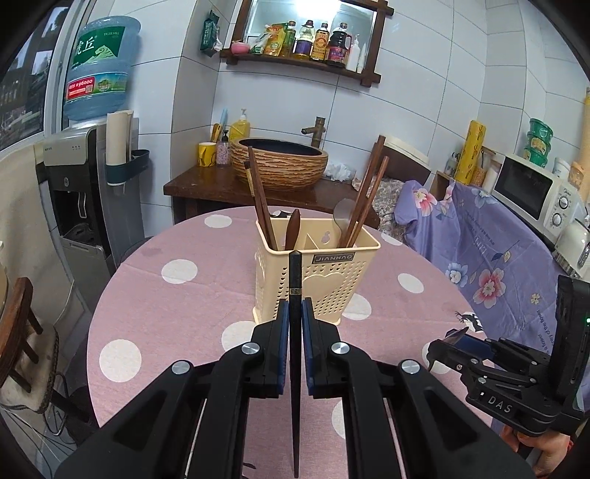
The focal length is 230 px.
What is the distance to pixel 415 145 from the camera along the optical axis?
1030mm

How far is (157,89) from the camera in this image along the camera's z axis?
1.802 feet

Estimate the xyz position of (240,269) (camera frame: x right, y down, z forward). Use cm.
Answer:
(-10.4, 4.1, 41.7)

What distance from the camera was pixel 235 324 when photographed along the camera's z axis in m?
0.312

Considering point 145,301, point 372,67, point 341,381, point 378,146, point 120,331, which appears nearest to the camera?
point 341,381

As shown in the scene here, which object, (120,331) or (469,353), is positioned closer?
(469,353)

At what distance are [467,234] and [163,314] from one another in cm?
111.9

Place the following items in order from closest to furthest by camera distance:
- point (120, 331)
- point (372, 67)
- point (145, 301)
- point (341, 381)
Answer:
point (341, 381) < point (120, 331) < point (145, 301) < point (372, 67)

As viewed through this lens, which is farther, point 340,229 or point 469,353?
point 340,229

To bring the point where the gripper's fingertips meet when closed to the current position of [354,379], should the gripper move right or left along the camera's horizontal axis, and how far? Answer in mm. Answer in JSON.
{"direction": "right", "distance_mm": 19}

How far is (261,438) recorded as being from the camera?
7.13 inches

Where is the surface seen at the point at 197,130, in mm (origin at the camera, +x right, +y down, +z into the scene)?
(-441, -525, 852)

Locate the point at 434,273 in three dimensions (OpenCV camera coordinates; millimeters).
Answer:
(378, 71, 527)

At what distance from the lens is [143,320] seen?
0.272m

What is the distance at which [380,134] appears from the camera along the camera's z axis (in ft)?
3.328

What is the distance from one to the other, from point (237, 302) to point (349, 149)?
1007mm

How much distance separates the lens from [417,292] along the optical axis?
1.477 ft

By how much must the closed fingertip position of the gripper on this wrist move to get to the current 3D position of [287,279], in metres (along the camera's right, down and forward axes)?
(-0.009, 0.000, 0.113)

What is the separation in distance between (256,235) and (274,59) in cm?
86.1

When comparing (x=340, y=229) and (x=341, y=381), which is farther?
(x=340, y=229)

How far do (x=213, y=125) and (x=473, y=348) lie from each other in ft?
4.099

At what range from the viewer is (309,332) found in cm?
9.2

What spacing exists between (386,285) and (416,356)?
0.178 metres

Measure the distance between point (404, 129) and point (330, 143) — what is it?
42.2 centimetres

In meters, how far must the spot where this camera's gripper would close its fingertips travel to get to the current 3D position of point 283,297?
0.132

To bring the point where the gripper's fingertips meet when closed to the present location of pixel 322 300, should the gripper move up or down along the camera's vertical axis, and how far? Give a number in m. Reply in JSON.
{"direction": "down", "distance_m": 0.036}

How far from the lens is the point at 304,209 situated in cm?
69.9
